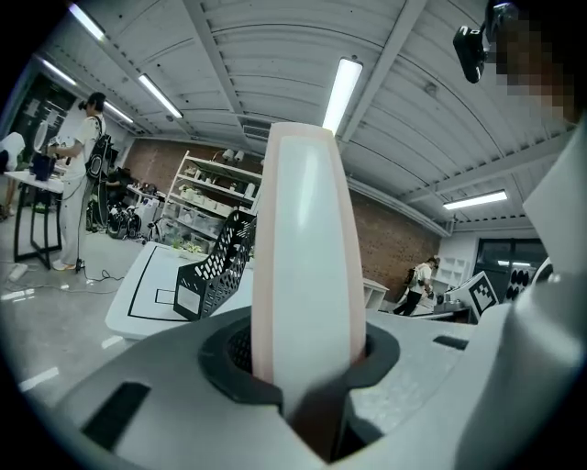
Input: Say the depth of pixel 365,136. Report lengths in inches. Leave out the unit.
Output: 71.3
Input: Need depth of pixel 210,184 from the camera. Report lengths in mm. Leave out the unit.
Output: 2386
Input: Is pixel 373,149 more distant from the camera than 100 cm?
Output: Yes
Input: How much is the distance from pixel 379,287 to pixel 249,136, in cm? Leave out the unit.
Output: 403.5
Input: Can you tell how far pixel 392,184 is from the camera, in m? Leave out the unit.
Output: 2.739
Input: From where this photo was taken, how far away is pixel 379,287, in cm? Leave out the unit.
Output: 240.6
